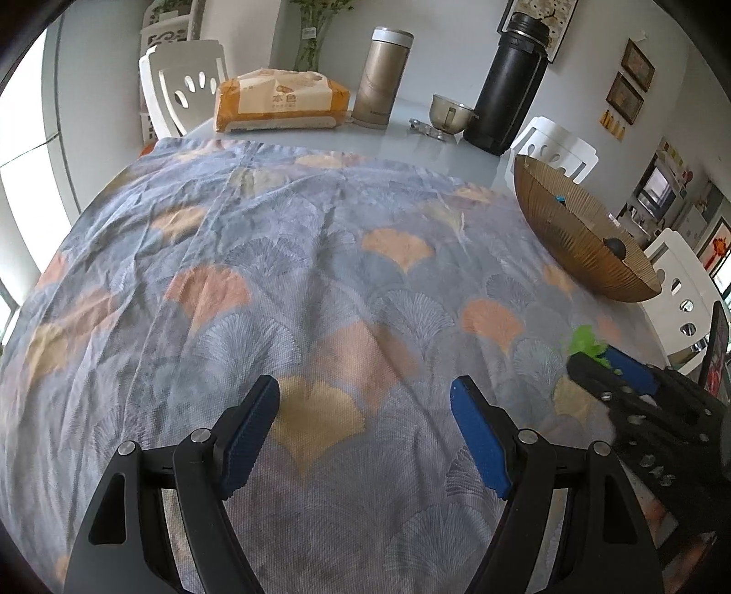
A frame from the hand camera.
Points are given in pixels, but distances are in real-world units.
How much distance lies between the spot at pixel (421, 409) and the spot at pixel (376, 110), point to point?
480 millimeters
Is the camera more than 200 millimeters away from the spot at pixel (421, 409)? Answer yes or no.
No
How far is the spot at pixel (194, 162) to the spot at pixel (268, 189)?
113 millimeters
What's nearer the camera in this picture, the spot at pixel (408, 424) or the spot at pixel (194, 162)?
The spot at pixel (408, 424)
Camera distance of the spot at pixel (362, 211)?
233 millimeters
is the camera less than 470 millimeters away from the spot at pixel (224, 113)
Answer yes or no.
Yes
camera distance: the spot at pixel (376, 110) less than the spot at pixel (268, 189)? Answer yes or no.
No
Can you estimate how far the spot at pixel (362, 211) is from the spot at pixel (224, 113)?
262 millimeters
